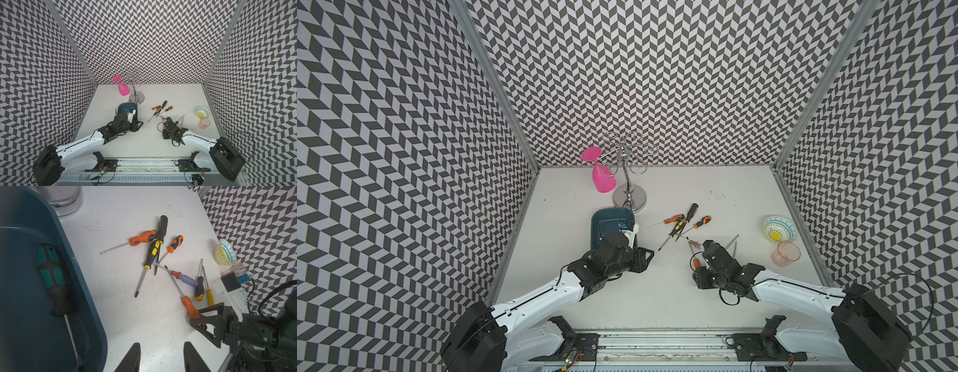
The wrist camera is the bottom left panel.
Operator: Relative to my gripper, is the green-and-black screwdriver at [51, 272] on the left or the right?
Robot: left
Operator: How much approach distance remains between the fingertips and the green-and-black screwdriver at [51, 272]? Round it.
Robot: About 0.07 m, forward only.
